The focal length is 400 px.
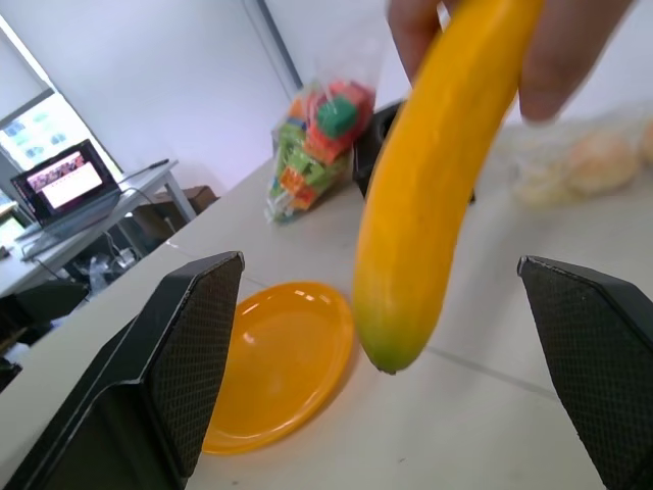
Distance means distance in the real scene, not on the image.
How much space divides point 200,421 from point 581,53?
12.8 cm

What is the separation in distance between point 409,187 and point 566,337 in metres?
0.052

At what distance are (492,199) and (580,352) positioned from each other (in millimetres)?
415

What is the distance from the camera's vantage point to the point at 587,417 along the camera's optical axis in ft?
0.244

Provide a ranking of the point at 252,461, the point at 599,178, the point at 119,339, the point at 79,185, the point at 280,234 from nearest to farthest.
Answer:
the point at 119,339
the point at 252,461
the point at 599,178
the point at 280,234
the point at 79,185

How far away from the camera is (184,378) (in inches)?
2.61

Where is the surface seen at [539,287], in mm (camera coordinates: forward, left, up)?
(94, -51, -10)

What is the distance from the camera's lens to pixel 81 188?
156.4cm

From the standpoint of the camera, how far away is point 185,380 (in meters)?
0.067

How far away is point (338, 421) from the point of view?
318mm

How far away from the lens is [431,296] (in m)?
0.110

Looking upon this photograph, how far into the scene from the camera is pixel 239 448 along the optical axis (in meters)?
0.319

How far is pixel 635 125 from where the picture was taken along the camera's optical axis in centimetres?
38.4

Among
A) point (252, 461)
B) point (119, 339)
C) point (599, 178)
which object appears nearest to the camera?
point (119, 339)

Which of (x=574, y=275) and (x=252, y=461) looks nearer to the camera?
(x=574, y=275)

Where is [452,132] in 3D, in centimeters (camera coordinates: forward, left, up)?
(11.4, -3.7, 3.2)

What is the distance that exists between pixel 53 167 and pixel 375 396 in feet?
5.416

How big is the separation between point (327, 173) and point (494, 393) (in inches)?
14.95

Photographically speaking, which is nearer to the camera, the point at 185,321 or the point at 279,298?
the point at 185,321

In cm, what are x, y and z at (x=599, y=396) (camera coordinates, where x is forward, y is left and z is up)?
(7.1, -4.9, -2.7)

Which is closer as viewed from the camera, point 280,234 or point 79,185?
point 280,234

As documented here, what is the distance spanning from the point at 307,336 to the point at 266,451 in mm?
116

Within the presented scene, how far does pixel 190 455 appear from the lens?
0.067 meters
